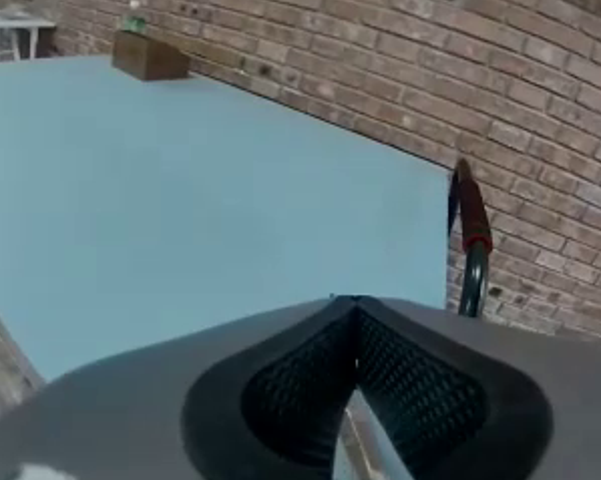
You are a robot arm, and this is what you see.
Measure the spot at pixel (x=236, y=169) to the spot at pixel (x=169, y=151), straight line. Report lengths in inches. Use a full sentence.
Between the spot at pixel (x=236, y=169) and the spot at pixel (x=169, y=151), the distance is 4.7 inches.
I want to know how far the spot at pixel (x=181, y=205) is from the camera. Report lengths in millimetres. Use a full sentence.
The z-distance from the camera to the spot at pixel (x=181, y=205) is 394 millimetres.
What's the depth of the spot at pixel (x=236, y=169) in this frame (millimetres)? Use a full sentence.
From the lens, the spot at pixel (x=236, y=169) is about 495 millimetres away.
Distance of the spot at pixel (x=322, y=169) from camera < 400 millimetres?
no
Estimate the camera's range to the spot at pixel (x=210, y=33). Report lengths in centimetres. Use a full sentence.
Looking through the camera, the spot at pixel (x=210, y=33) is about 83.1 centimetres away.
